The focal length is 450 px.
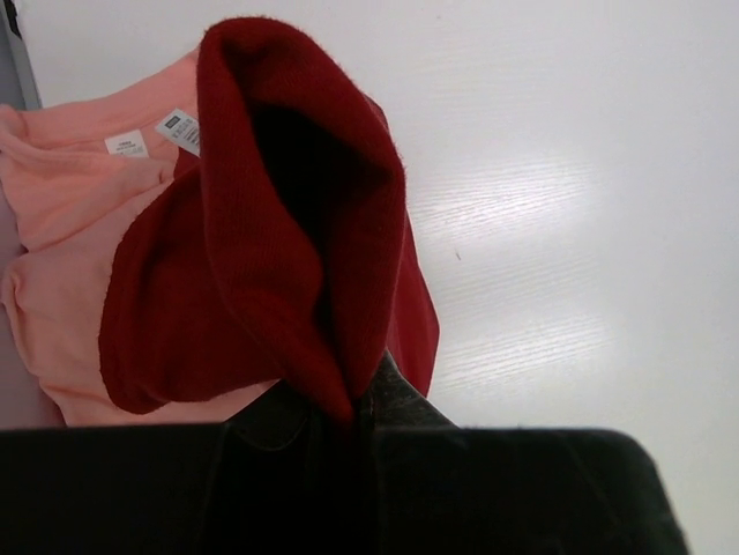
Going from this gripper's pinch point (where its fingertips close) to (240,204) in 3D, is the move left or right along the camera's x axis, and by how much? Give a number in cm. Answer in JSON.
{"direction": "left", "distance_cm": 2.0}

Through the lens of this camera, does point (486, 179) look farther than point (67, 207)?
Yes

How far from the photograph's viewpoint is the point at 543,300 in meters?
0.405

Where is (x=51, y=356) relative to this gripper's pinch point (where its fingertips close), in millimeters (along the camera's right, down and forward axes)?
(-192, 28, 126)

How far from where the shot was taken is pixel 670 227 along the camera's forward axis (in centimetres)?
42.9

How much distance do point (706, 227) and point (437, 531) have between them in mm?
527

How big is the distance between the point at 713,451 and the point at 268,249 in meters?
0.563

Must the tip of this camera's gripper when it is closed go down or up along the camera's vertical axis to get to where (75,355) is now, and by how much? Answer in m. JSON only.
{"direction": "down", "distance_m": 0.028}

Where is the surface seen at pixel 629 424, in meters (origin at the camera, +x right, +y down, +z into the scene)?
(0.253, 0.138, 0.440)

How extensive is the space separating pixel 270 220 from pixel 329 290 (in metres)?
0.021

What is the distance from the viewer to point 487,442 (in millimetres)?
32

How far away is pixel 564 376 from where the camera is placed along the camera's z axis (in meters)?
0.417

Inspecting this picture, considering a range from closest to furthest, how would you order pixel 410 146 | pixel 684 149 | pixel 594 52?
pixel 410 146 < pixel 594 52 < pixel 684 149

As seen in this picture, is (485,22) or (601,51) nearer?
(485,22)

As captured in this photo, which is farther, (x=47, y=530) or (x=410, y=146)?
(x=410, y=146)

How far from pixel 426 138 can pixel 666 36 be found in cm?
25.4

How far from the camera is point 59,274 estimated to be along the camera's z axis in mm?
278

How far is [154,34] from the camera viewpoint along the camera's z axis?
31.7cm

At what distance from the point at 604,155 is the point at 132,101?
38.7 cm

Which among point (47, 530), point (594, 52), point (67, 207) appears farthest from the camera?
point (594, 52)

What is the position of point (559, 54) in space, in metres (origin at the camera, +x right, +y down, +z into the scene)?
(0.161, -0.198, 0.387)

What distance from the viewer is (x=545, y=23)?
0.381 m

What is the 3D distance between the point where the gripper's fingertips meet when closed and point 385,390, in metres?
0.060

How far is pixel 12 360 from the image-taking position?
0.257m

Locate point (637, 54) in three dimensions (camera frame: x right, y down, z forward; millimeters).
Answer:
(240, -207, 404)

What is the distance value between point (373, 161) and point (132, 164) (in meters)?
0.273

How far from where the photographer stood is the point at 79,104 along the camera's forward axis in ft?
0.983
